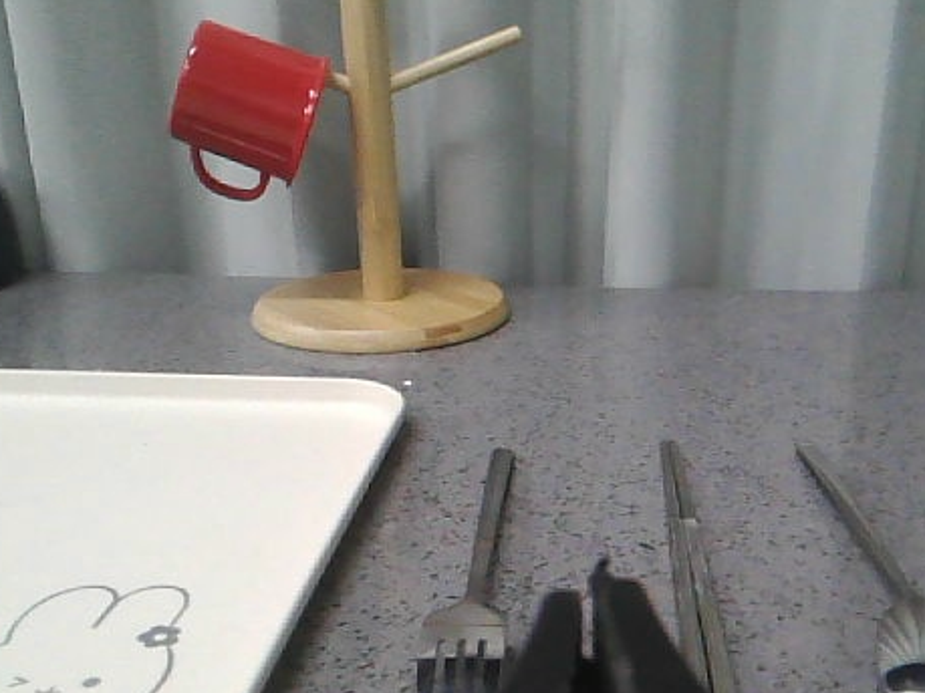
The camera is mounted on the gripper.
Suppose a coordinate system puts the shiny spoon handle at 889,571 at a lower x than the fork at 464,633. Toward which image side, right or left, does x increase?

Left.

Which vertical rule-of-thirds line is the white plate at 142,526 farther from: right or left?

Right.

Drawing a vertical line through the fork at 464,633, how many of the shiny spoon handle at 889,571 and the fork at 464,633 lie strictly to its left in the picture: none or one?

None.

